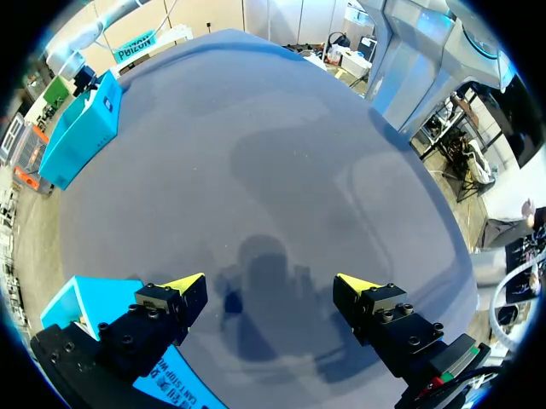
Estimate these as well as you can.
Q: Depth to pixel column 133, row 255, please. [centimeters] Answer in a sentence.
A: The depth of pixel column 133, row 255 is 24.2cm.
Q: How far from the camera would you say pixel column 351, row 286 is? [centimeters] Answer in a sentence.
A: Seen from the camera, pixel column 351, row 286 lies at a depth of 8.4cm.
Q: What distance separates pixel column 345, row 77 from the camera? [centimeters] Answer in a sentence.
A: Seen from the camera, pixel column 345, row 77 lies at a depth of 167.5cm.
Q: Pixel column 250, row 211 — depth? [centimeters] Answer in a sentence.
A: In this image, the depth of pixel column 250, row 211 is roughly 27.3cm.
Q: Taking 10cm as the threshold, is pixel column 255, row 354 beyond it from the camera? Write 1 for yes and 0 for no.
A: 1
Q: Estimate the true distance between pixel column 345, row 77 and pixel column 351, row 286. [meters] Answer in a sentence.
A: The distance of pixel column 345, row 77 from pixel column 351, row 286 is about 2.479m.
